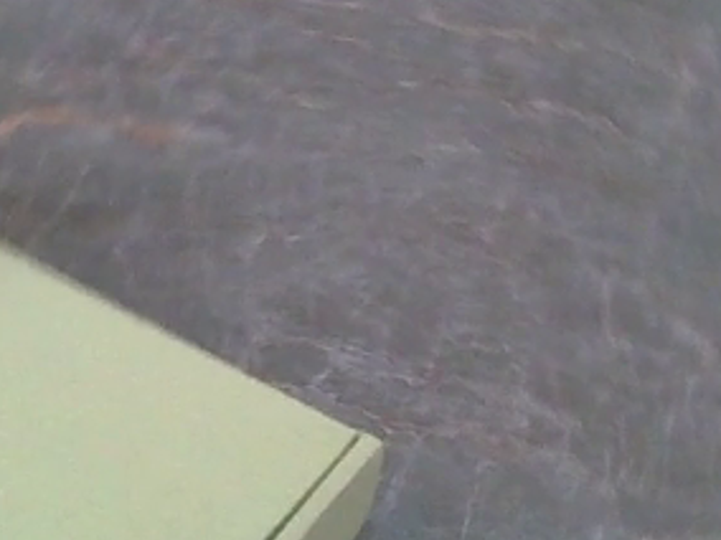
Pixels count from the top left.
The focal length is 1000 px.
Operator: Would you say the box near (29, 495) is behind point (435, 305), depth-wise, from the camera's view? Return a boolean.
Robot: False
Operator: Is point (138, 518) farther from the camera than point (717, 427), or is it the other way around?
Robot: point (717, 427)
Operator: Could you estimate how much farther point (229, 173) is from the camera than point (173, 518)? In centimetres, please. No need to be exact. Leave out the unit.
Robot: 15
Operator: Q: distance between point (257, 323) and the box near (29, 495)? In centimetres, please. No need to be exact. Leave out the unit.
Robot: 13
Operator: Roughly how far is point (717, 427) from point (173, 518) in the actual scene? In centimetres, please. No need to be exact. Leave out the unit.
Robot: 18
